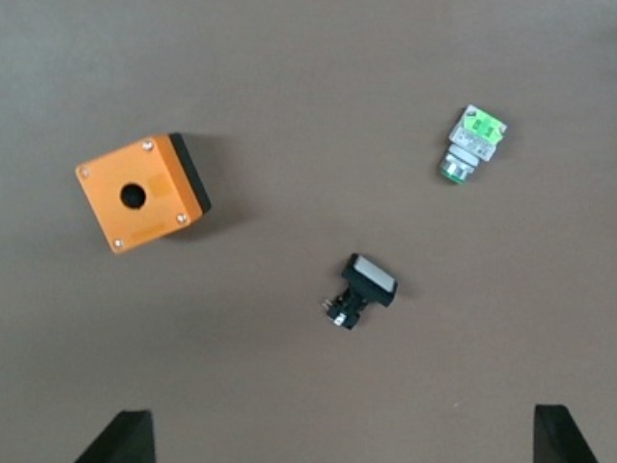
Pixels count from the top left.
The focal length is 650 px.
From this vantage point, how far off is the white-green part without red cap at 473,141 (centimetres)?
Close to 52.5 cm.
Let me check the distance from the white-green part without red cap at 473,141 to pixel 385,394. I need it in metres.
~0.254 m
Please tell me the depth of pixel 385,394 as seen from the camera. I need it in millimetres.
616 mm, roughly.
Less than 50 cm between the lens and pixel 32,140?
nope
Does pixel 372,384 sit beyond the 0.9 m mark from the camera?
nope
